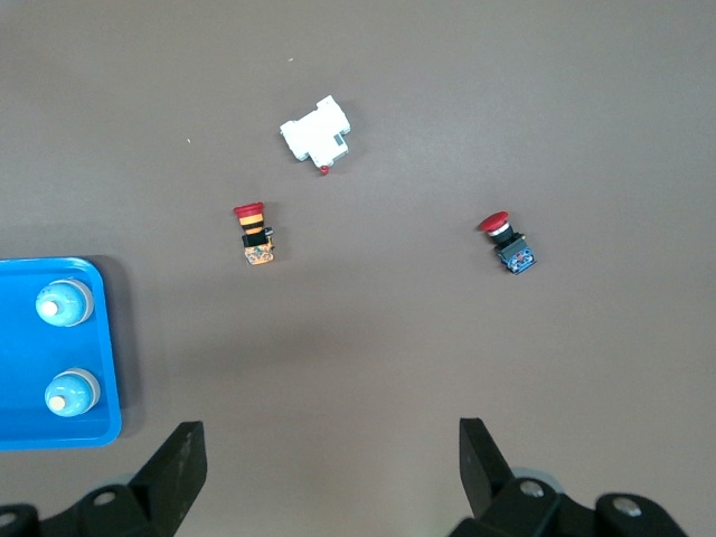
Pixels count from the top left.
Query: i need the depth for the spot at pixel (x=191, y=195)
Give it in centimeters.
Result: approximately 56.8 cm
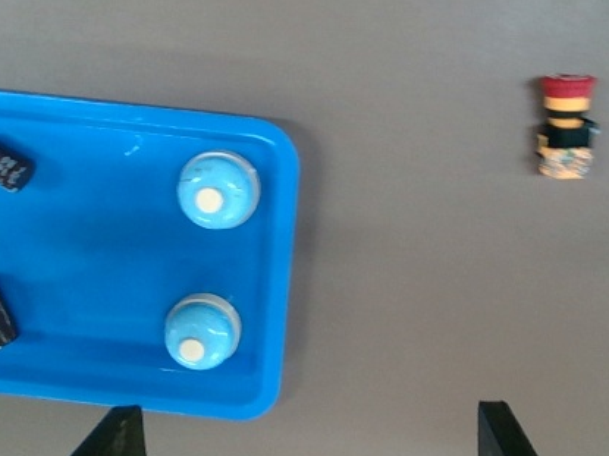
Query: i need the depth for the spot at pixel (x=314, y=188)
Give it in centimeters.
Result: approximately 47.0 cm
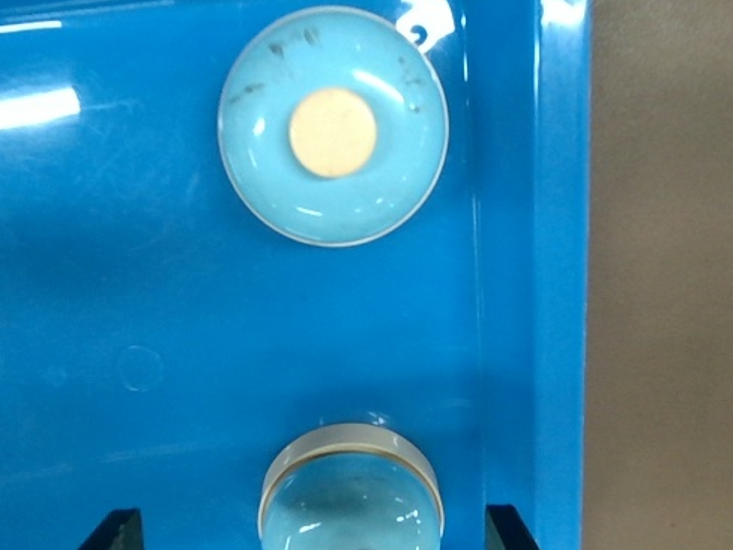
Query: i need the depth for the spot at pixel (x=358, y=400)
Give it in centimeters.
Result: approximately 19.6 cm
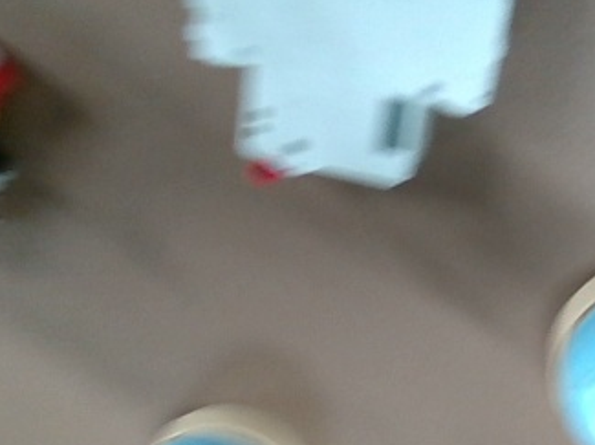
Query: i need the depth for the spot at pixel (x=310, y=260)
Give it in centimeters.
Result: approximately 24.0 cm
